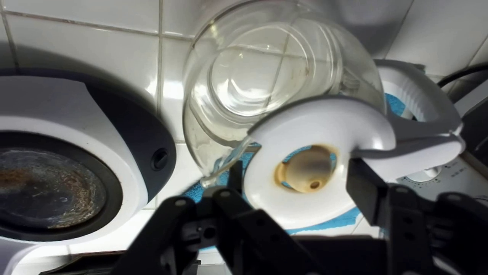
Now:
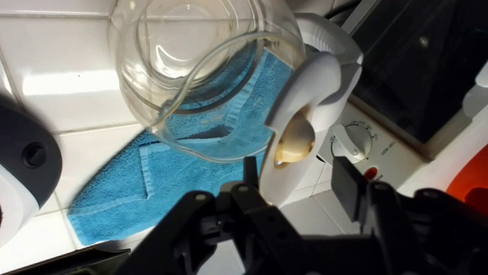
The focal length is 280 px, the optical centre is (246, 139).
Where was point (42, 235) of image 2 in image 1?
[133, 227]
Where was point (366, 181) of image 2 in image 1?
on the gripper
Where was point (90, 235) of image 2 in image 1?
hidden
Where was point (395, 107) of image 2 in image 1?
out of view
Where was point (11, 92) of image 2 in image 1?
[156, 100]
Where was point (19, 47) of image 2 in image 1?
[175, 64]
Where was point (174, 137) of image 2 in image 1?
hidden
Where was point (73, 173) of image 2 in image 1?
[176, 179]
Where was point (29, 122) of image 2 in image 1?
[162, 128]
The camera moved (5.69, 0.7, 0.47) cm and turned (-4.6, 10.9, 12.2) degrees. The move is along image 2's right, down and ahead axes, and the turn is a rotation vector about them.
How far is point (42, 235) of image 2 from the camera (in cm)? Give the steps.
In image 1: (133, 227)
Lens distortion: small
With the camera's turn undone = (133, 227) rotated by (4.6, -10.9, -12.2) degrees = (91, 239)
Parallax in x = 91 - 42 = 49 px
Pixels from centre = 91 - 246 = -155 px
Depth = (focal length * move right - pixels from centre * move ahead) / parallax = (280 * 5.69 - (-155) * 0.47) / 49 = (1593.2 - (-72.85)) / 49 = 1666.05 / 49 = 34.0 cm
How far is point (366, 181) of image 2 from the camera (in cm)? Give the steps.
In image 1: it moves with the camera, so can't triangulate
Estimated depth ≈ 13.5 cm
